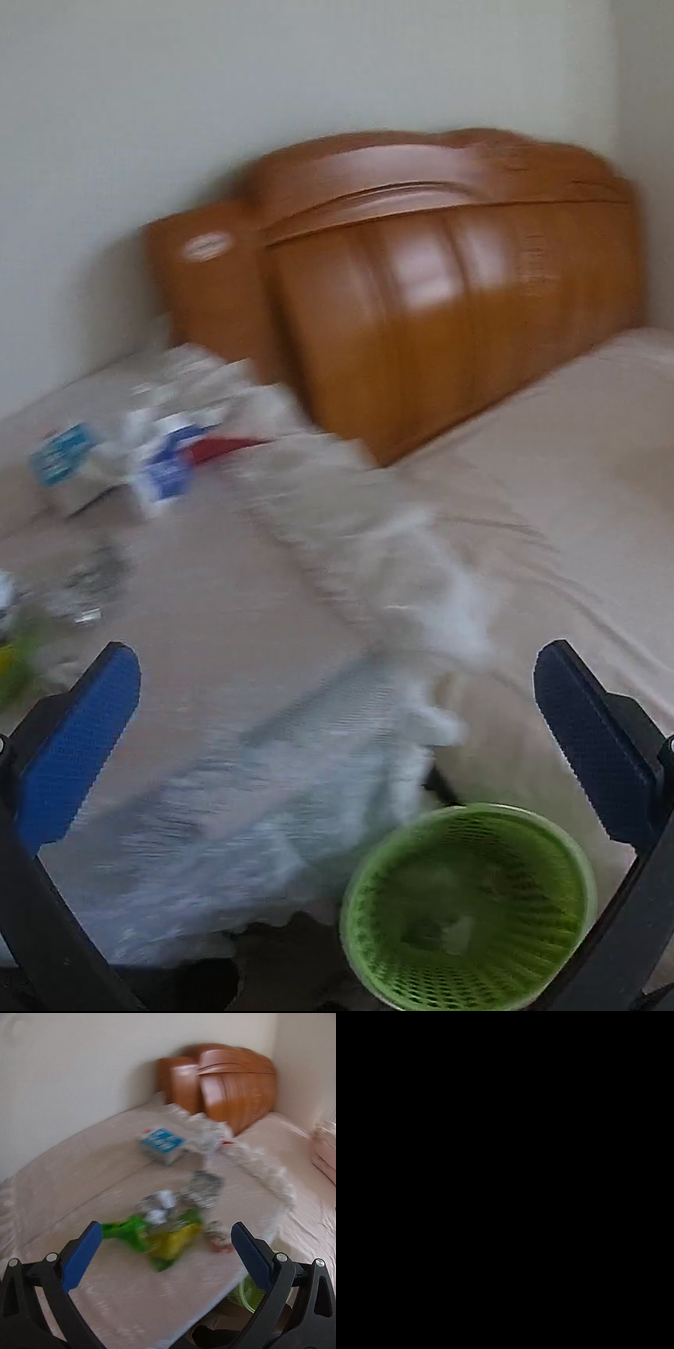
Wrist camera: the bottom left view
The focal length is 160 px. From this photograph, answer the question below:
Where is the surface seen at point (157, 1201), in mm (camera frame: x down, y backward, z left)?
(33, -258, 17)

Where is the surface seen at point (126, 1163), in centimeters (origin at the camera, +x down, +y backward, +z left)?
(-4.2, -37.5, 10.0)

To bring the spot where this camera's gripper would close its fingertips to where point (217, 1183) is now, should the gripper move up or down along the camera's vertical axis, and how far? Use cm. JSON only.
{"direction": "up", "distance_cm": 3.1}

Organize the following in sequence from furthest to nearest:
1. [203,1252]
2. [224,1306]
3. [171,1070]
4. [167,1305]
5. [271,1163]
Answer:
1. [224,1306]
2. [171,1070]
3. [271,1163]
4. [203,1252]
5. [167,1305]

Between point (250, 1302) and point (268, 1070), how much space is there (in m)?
1.655

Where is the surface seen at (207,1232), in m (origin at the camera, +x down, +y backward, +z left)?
(0.091, -0.265, -0.071)

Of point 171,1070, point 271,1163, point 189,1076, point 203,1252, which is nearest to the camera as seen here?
point 203,1252

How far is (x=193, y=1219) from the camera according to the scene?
256 mm

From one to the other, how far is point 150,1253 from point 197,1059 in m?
0.677

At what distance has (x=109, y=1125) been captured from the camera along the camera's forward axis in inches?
19.23

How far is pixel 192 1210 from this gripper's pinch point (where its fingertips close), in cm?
15.1

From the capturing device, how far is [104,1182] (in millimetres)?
338

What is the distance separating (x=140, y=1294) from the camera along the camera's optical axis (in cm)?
20.1

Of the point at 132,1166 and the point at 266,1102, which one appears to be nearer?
the point at 132,1166

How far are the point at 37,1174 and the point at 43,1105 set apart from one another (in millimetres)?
213

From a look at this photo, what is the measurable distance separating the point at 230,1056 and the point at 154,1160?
711 millimetres

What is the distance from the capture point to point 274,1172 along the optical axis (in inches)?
13.68

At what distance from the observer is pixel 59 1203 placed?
11.76 inches

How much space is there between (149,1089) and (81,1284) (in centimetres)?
65.2

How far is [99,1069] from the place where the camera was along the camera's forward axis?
1.279ft

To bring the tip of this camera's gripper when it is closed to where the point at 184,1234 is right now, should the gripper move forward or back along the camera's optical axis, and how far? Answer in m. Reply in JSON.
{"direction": "forward", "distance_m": 0.107}

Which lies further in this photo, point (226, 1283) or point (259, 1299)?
point (259, 1299)

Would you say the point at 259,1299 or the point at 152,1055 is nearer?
the point at 152,1055

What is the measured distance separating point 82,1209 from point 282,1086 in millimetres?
1952

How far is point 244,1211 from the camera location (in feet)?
0.971

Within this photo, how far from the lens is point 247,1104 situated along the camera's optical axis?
2.766 feet

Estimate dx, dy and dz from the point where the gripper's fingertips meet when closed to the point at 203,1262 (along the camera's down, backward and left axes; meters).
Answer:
(0.099, -0.106, -0.060)
